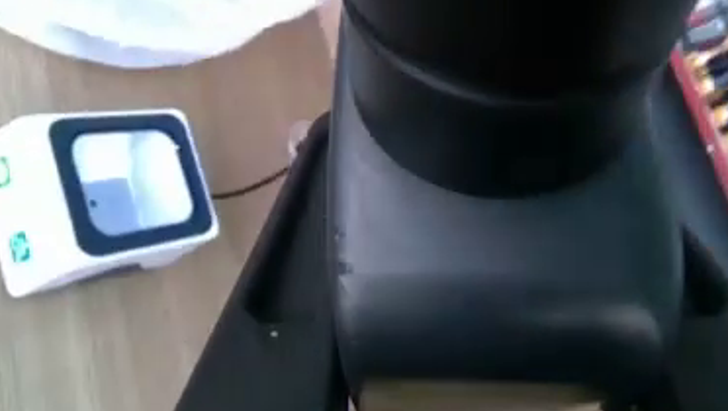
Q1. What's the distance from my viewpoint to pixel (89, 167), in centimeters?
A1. 38.9 cm

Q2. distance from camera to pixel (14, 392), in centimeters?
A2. 38.4 cm

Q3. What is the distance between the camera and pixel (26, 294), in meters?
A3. 0.399 m

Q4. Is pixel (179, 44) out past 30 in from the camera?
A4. no

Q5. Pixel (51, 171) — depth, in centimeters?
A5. 37.0 cm

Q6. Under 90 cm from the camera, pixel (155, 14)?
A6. yes

